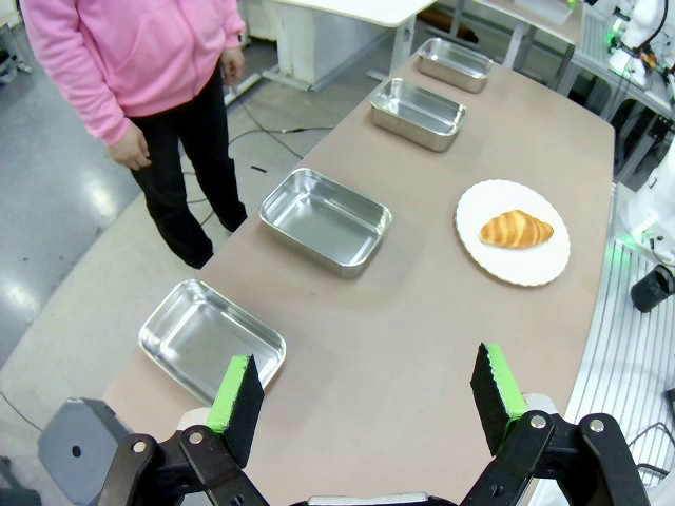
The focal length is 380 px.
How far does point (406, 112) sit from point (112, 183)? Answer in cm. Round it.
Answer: approx 171 cm
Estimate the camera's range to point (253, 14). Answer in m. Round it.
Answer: Estimated at 2.24 m.
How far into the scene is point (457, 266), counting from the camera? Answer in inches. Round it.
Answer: The depth is 24 in.
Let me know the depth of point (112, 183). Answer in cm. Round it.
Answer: About 180 cm.
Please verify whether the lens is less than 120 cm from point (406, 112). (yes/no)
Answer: yes
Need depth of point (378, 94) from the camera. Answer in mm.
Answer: Maybe 749 mm.
